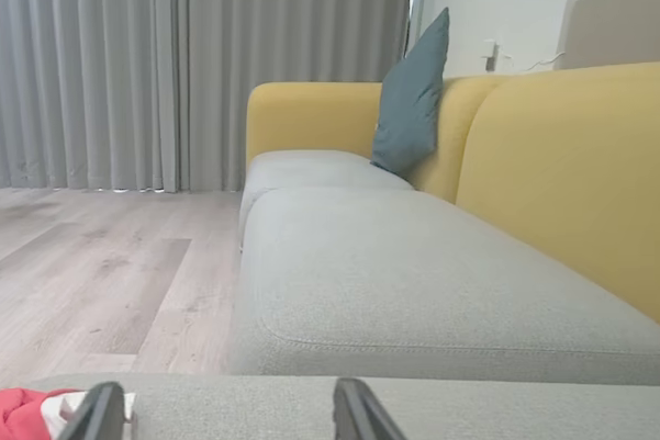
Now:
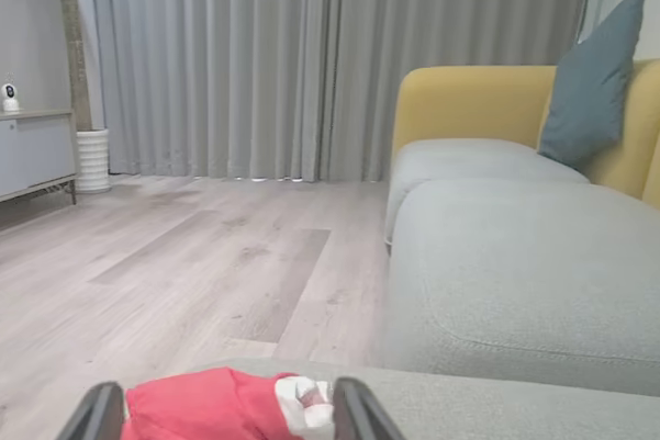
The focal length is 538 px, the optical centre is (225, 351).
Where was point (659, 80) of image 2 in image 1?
[463, 96]
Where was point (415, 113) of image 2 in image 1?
[262, 126]
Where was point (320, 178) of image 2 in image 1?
[181, 188]
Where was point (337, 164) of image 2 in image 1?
[197, 174]
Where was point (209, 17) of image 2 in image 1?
[57, 26]
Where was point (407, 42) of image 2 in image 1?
[254, 58]
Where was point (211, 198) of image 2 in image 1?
[71, 209]
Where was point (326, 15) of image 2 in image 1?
[175, 29]
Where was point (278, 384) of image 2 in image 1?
[46, 402]
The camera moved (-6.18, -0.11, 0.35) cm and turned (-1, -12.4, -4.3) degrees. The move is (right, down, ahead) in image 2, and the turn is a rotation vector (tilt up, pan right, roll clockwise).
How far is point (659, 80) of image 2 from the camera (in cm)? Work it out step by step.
Match in image 1: (463, 96)
Lens distortion: too large to triangulate
Depth ~ 138.9 cm
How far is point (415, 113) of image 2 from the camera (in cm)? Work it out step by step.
Match in image 1: (262, 126)
Lens distortion: small
Without the rotation = (262, 126) rotated by (1, 12.4, 4.3) degrees = (402, 113)
Shift in x = 402 - 415 = -13 px
Pixels from centre = 402 - 225 = 177 px
Depth = (focal length * move right - pixels from centre * move ahead) / shift = (538 * (-6.18) - 177 * 0.35) / (-13) = (-3324.84 - 61.95) / (-13) = -3386.79 / (-13) = 260.5 cm
